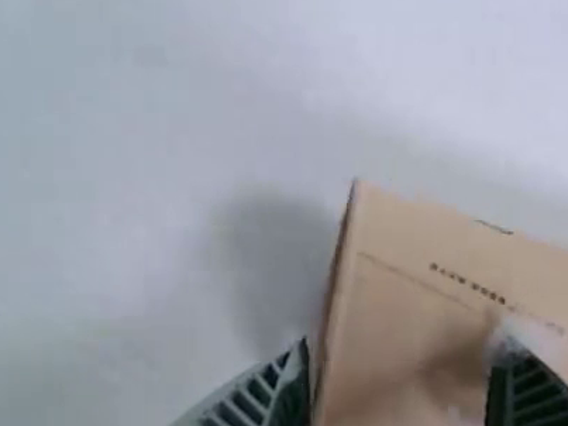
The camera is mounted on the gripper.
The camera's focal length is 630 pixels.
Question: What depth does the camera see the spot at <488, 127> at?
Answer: approx. 0.171 m

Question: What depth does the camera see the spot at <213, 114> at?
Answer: approx. 0.184 m

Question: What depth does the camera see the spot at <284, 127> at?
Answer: approx. 0.180 m

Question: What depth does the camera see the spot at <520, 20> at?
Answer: approx. 0.171 m

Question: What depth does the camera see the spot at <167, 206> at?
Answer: approx. 0.186 m

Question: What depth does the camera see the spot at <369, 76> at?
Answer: approx. 0.177 m

